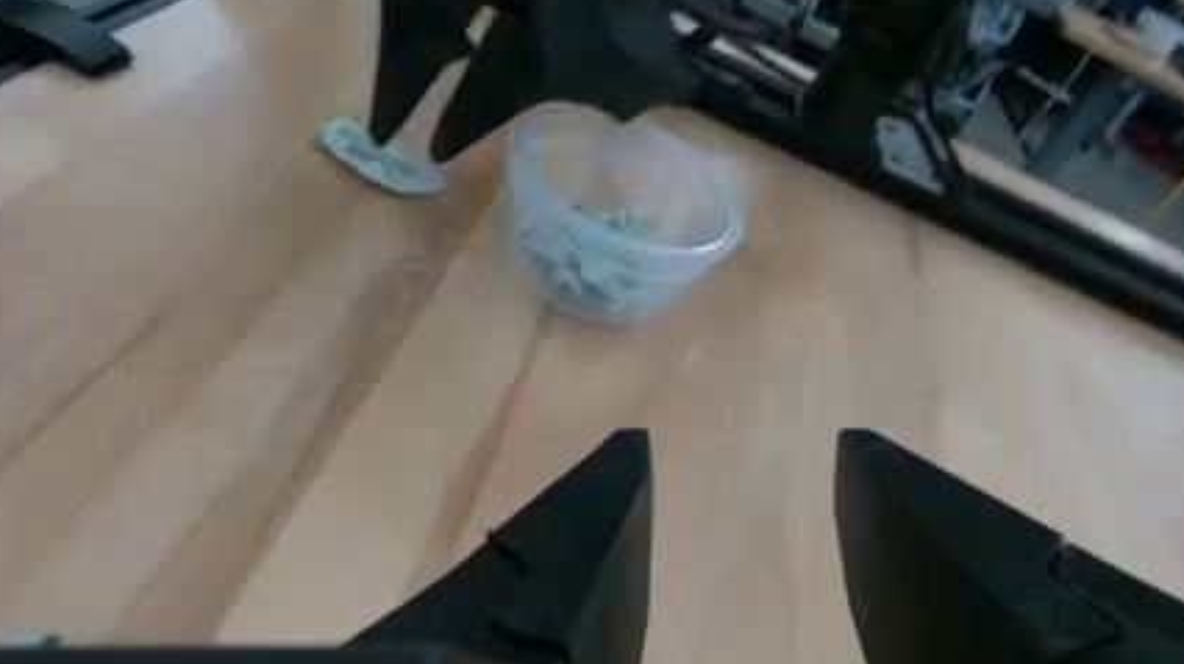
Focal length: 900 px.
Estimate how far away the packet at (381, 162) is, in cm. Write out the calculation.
Real size ~ 5.9 cm
Edge pixels: (321, 127), (434, 193)
Size in pixels = sqrt((434 - 321)**2 + (193 - 127)**2) = 131 px
Depth = focal length * real size / size in pixels = 900 * 5.9 / 131 = 40.5 cm
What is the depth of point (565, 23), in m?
0.329
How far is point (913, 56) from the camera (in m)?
0.561
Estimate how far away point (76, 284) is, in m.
0.288
